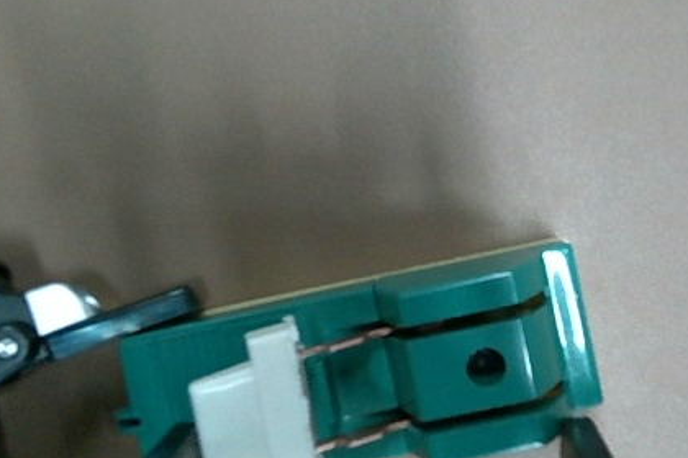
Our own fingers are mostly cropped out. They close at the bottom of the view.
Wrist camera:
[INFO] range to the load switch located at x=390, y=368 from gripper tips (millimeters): 25
